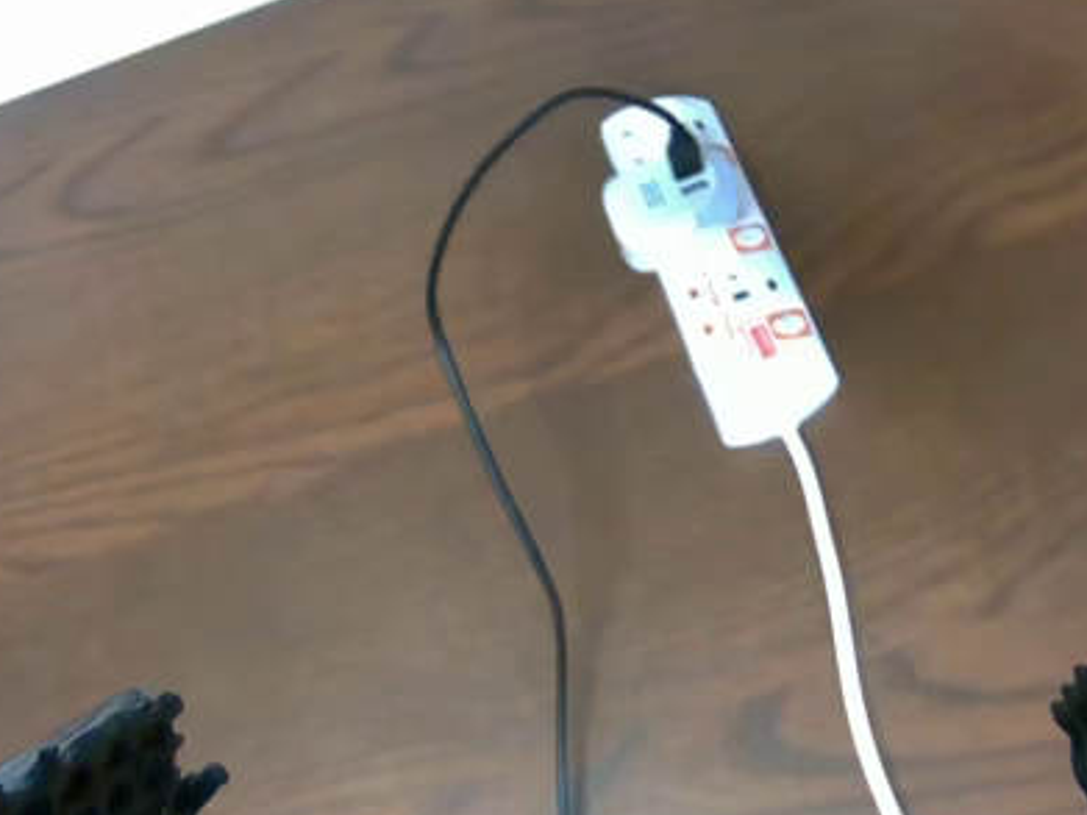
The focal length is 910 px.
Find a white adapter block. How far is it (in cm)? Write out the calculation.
Pixel: (693, 226)
Edges: (665, 289), (773, 238)
Span in the image = √((773 − 665)² + (289 − 238)²) = 119 px
Physical span ≈ 6.5 cm
Distance from the camera = focal length × physical span ÷ span in the image = 910 × 6.5 ÷ 119 = 49.7 cm
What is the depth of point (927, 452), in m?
0.46
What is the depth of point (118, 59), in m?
0.63
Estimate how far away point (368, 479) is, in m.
0.50
